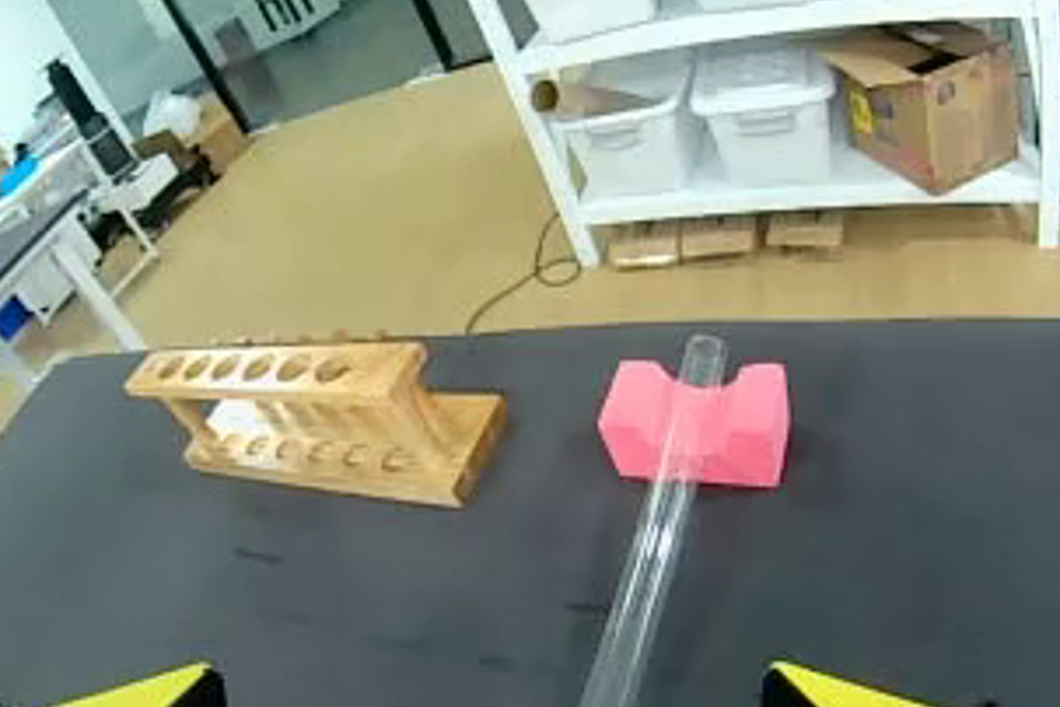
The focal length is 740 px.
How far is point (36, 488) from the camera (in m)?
0.585
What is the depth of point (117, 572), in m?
0.456
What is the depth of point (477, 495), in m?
0.387
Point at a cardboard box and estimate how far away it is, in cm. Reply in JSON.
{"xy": [932, 110], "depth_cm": 116.9}
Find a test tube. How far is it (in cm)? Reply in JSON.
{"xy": [620, 659], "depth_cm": 28.6}
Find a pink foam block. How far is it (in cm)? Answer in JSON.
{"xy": [746, 414], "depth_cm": 30.7}
